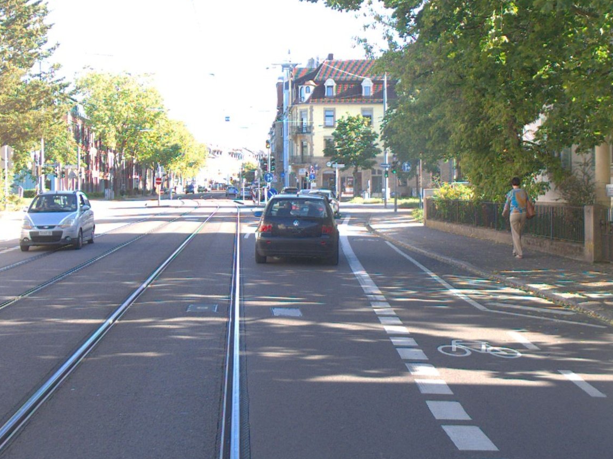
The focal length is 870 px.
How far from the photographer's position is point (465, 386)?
7062 millimetres

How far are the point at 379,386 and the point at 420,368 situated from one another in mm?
815

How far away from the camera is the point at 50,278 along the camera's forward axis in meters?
15.0

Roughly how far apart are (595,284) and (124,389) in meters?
9.24

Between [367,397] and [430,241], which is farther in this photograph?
[430,241]

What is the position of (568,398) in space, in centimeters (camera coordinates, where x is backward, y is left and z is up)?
(-676, -201, -124)

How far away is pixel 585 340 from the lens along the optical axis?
9348 millimetres

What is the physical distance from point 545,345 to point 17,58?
45060 millimetres

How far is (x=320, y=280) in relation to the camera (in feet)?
47.6

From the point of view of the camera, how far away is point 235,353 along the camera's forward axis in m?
8.26

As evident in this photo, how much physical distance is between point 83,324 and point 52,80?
143ft

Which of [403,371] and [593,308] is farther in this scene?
[593,308]

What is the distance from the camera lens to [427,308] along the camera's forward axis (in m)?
11.4

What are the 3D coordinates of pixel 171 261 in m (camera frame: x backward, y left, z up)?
(-18.42, 2.89, -0.66)

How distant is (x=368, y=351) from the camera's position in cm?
839

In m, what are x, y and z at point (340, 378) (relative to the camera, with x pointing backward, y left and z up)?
(-7.09, -0.28, -1.16)

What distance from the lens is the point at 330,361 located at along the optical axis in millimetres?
7809

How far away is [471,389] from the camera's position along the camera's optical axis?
6.90 meters

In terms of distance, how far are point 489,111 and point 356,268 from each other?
5127mm

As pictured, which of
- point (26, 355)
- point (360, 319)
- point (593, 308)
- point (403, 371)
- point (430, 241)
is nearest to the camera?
point (403, 371)

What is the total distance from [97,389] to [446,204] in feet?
81.8

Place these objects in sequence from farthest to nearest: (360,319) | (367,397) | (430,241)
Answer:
(430,241), (360,319), (367,397)

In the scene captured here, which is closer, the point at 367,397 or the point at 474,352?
the point at 367,397
